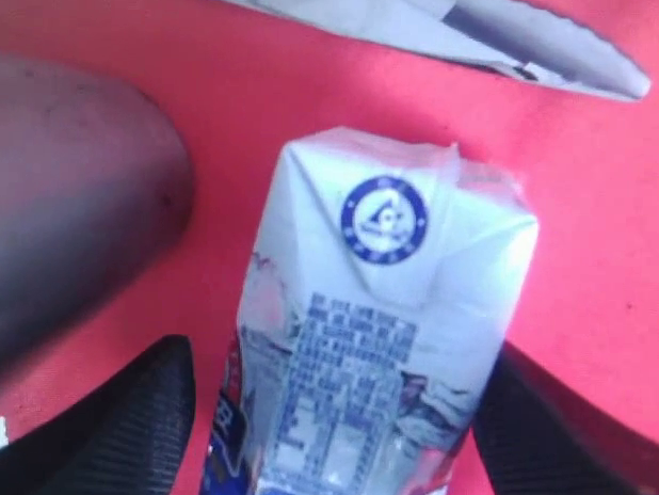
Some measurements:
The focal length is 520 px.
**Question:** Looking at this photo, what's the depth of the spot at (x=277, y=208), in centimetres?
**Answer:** About 9 centimetres

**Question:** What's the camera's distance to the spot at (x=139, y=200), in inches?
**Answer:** About 4 inches

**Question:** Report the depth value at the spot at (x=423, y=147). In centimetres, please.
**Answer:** About 11 centimetres

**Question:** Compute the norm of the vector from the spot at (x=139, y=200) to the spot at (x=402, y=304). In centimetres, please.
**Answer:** About 6 centimetres

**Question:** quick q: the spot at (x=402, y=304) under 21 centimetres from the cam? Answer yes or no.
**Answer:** Yes

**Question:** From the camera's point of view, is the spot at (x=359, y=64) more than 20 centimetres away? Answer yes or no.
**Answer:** No

